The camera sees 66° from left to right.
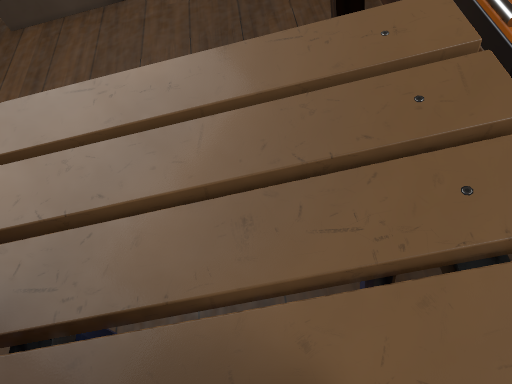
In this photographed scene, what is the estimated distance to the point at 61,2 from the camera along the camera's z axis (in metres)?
2.119

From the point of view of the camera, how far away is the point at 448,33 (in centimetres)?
27.1

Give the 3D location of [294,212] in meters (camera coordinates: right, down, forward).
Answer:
(0.021, 0.011, 0.217)

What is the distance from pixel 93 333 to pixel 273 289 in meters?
0.636

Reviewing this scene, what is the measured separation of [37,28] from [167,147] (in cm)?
239.0

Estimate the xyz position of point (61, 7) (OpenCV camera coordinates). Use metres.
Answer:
(-1.051, -0.997, 2.141)

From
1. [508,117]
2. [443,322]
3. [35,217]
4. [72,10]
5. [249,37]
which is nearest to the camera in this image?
[443,322]

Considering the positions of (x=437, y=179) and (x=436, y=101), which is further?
(x=436, y=101)

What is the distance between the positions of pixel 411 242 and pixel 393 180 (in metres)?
0.038

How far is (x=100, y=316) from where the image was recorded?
0.207 meters

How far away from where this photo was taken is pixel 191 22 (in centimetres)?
189.4

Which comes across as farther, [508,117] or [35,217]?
[35,217]

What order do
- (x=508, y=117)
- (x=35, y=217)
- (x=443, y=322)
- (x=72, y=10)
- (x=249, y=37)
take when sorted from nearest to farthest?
(x=443, y=322) → (x=508, y=117) → (x=35, y=217) → (x=249, y=37) → (x=72, y=10)

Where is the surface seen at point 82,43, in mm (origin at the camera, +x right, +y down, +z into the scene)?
(-872, -746, 1991)

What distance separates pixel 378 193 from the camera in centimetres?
21.3

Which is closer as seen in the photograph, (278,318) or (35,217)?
(278,318)

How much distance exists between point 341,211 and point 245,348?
0.085m

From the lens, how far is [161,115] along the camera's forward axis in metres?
0.285

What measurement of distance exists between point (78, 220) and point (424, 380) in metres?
0.214

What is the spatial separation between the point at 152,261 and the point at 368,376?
0.403 ft

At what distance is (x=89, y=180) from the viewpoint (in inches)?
10.34

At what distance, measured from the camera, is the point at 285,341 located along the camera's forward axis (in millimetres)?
180

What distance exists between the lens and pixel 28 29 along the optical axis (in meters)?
2.192
